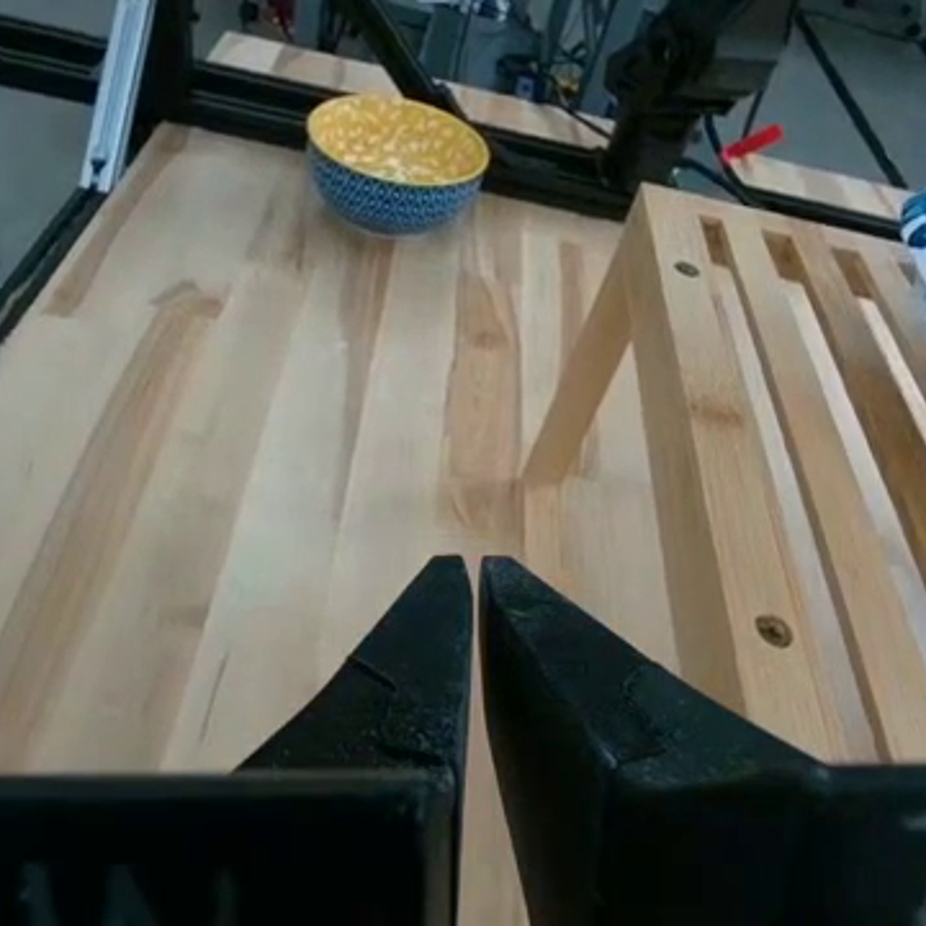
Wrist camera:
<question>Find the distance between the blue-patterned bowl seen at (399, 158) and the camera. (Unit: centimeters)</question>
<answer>In this image, the depth of the blue-patterned bowl seen at (399, 158) is roughly 58.1 cm.</answer>
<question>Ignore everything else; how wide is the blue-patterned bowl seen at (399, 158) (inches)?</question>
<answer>The span of the blue-patterned bowl seen at (399, 158) from edge to edge is 4.6 in.</answer>
